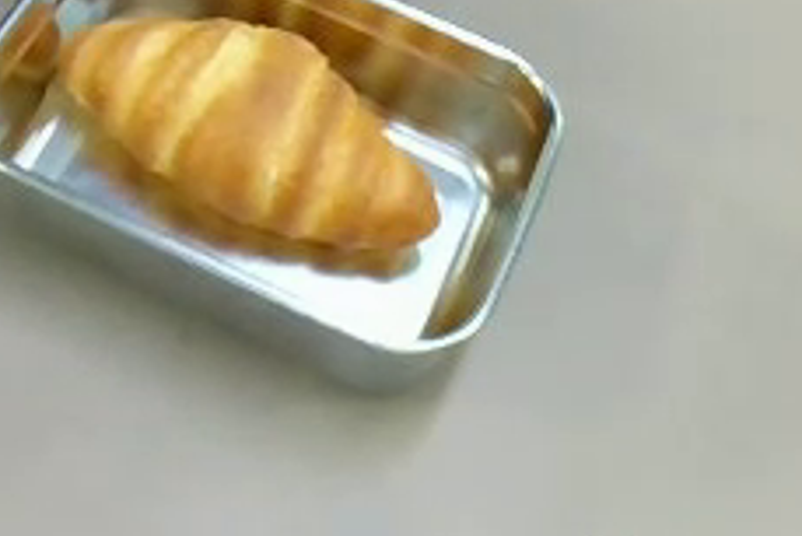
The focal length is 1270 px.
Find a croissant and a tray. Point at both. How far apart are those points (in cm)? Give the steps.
Croissant: at (232, 106), depth ≈ 42.9 cm
Tray: at (467, 106), depth ≈ 45.2 cm
Difference in the image plane ≈ 8.5 cm
Depth difference = 45.2 - 42.9 = 2.3 cm
Straight-line distance = √(difference in the image plane² + depth difference²) = √(8.5² + 2.3²) = 8.8 cm
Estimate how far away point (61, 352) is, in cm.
42.2
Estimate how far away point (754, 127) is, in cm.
50.2
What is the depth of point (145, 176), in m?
0.454
